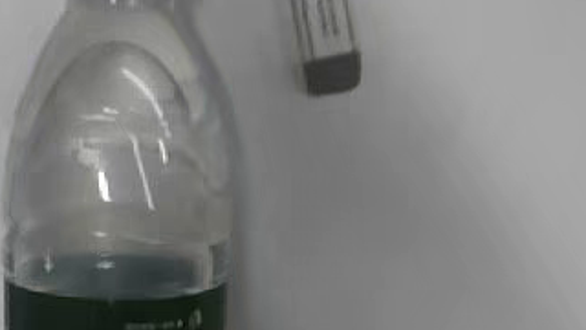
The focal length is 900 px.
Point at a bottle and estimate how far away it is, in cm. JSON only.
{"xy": [119, 158], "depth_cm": 21.5}
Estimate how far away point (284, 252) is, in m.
0.271
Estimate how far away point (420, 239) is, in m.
0.272
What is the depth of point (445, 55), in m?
0.264
